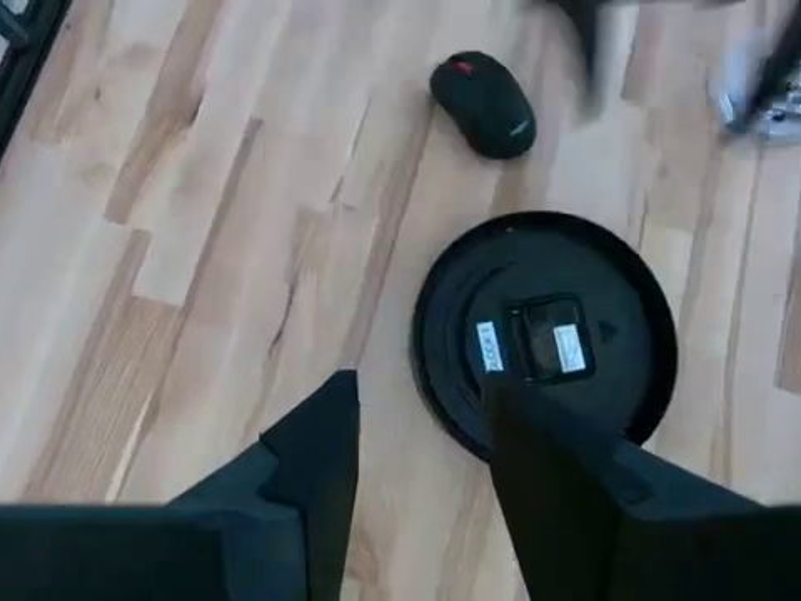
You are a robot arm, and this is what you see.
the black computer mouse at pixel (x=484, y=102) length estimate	102 mm
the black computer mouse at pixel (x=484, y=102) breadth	63 mm
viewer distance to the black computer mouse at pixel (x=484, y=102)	450 mm
